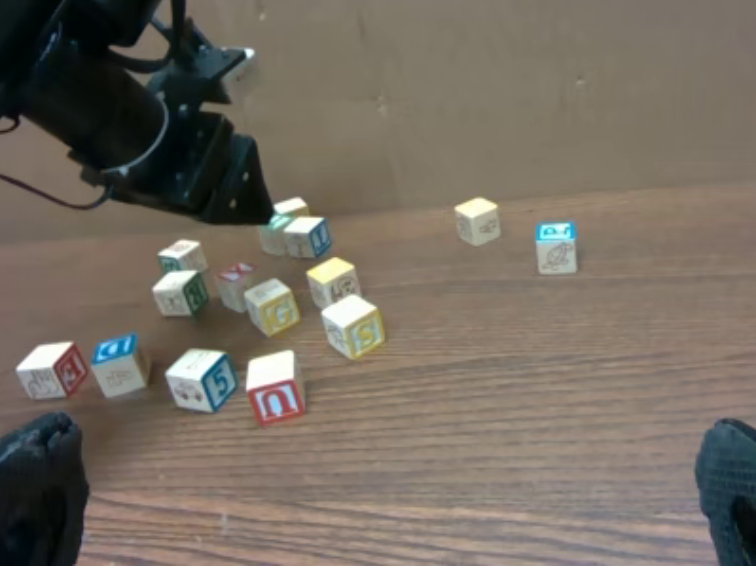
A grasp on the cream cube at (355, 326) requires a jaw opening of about 4.3 centimeters.
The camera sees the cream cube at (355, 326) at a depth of 42.5 centimeters.
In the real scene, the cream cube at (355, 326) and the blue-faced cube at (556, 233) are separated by 17.4 centimeters, point to point.
